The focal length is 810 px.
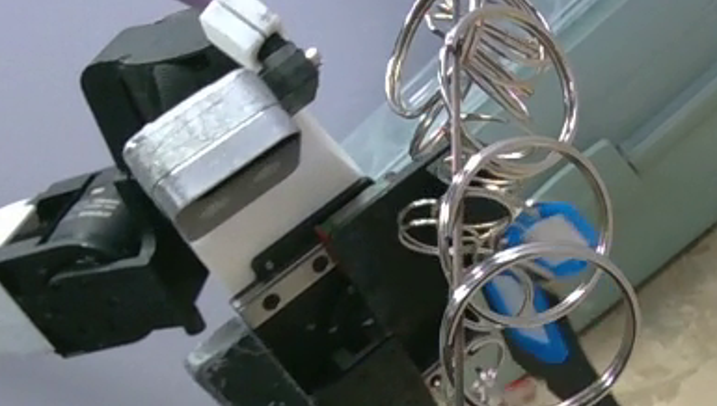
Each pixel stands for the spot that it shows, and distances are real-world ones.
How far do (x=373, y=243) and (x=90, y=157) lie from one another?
575mm

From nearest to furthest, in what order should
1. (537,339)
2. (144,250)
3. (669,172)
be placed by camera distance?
(537,339) < (144,250) < (669,172)

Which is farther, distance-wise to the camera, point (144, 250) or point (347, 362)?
point (144, 250)

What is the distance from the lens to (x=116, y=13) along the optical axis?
2.463 ft

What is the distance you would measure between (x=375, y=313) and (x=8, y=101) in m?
0.589

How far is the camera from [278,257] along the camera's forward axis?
261 millimetres

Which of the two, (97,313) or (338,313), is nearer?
(338,313)

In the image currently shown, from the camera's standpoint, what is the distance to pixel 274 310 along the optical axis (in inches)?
10.02

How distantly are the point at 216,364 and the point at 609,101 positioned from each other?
421mm

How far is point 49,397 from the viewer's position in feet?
2.750

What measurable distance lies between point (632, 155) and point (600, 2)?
0.109 meters

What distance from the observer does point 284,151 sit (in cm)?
23.7

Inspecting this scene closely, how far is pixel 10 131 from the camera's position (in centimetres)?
76.4

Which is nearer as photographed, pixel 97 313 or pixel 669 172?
pixel 97 313

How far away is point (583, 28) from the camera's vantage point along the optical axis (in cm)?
56.7

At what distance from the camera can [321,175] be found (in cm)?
26.2

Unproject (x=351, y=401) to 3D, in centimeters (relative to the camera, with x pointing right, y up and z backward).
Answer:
(-0.2, -6.5, -26.1)

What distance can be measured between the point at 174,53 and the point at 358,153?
16.26 inches

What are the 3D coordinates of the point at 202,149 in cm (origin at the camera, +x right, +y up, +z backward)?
(-4.2, 1.4, -23.3)

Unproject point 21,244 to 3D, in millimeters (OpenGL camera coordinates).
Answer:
(-141, -19, -365)

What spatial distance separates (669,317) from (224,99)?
18.42 inches

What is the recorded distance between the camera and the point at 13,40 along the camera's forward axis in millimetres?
746

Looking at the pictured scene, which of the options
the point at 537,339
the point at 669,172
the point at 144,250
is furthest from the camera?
the point at 669,172
